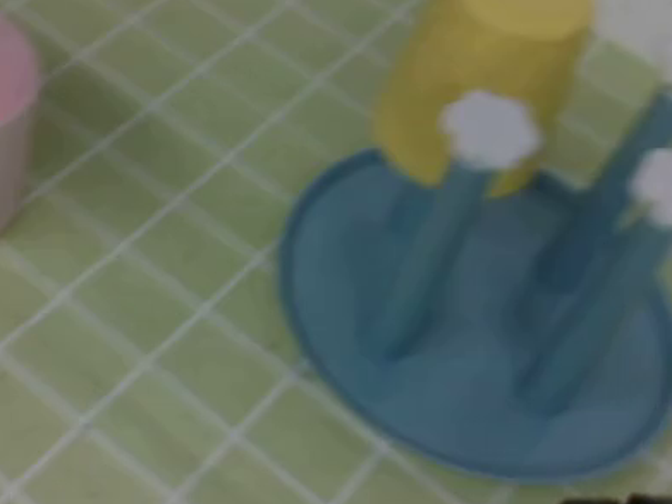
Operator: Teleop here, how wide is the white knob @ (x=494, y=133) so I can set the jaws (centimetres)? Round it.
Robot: 3 centimetres
